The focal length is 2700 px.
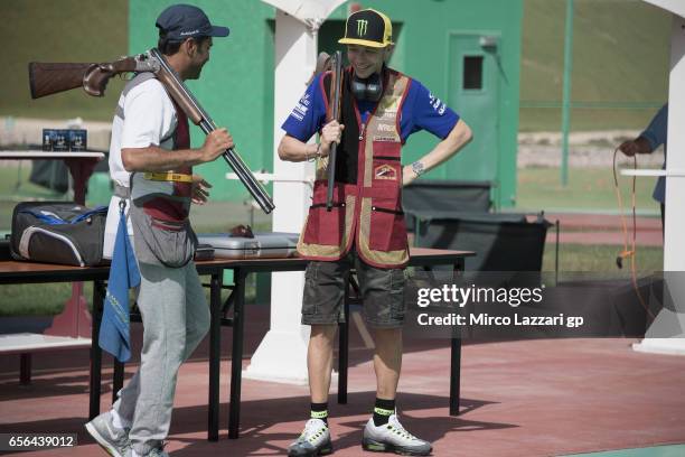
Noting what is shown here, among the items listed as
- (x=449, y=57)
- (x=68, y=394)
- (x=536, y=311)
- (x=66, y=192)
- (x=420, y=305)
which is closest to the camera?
(x=68, y=394)

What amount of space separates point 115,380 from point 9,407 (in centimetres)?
248

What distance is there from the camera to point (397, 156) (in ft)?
44.2

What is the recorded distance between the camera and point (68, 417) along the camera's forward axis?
15.3 m

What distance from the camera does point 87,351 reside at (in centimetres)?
2036

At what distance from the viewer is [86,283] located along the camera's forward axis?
30.9 meters

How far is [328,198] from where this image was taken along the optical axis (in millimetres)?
12928

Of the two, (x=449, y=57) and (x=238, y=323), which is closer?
(x=238, y=323)

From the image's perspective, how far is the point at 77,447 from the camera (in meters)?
13.6

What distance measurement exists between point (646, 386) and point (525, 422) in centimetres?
279

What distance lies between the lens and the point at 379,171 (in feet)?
43.8

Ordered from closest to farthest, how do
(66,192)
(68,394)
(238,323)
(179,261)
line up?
(179,261) < (238,323) < (68,394) < (66,192)

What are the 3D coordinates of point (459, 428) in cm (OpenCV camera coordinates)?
(66, 113, 1521)

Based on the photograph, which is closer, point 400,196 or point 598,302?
point 400,196

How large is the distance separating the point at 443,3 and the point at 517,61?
1.90 meters

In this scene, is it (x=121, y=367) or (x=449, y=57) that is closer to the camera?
(x=121, y=367)

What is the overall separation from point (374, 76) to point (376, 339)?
136 cm

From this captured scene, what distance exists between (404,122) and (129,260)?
2301 mm

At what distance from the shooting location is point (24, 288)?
98.0 ft

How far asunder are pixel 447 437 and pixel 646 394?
3235 millimetres

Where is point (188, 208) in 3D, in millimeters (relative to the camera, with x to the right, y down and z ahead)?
(-687, -87, 12031)

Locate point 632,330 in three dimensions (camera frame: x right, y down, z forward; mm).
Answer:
(2392, 843, 22210)

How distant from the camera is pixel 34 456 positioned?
13.2 metres
